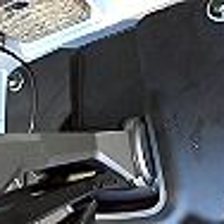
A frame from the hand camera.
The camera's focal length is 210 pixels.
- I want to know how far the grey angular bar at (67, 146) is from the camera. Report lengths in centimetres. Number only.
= 21.5
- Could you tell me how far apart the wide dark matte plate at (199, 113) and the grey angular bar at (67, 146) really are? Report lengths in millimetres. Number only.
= 264
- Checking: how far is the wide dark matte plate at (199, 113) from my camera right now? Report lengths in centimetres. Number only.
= 37.6
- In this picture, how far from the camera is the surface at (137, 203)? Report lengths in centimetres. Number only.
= 40.6
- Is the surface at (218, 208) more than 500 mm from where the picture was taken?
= no
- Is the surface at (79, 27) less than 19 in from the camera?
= no
